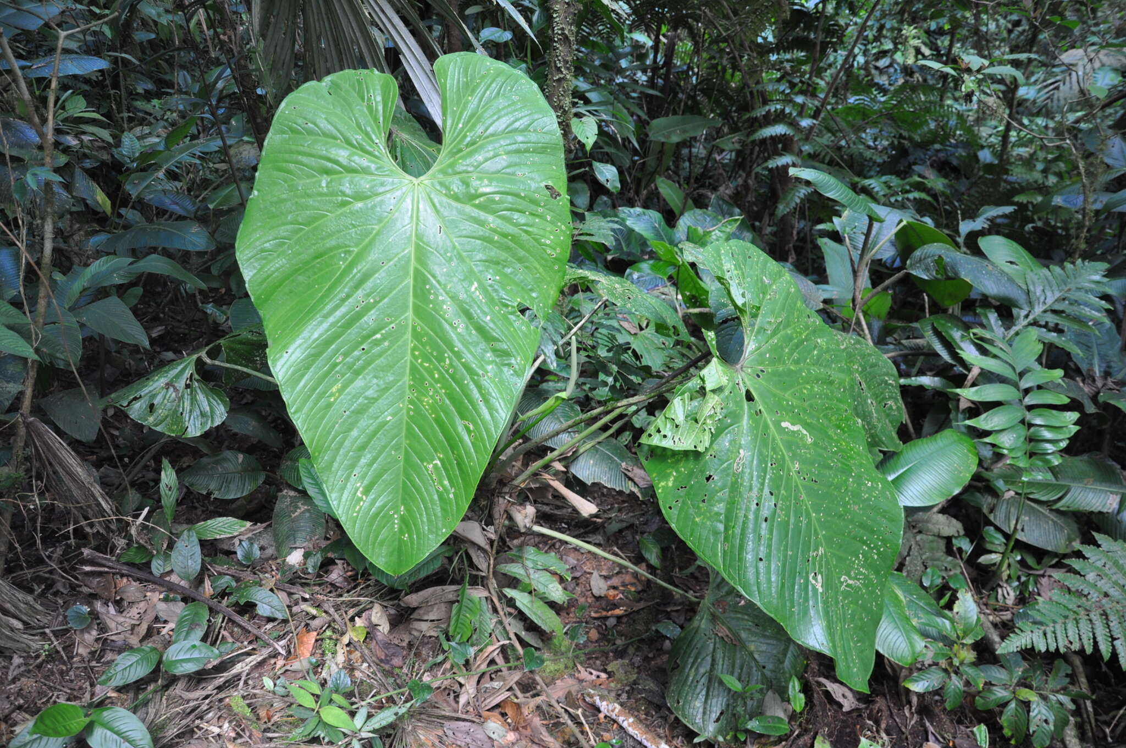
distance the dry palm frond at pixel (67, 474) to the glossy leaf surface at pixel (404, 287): 0.63 meters
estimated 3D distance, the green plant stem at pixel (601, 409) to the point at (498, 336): 0.26 meters
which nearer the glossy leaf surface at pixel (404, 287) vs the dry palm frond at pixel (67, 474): the glossy leaf surface
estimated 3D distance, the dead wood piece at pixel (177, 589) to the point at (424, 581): 0.36 meters
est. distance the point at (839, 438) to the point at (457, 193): 0.63 meters
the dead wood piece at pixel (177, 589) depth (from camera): 1.16 meters
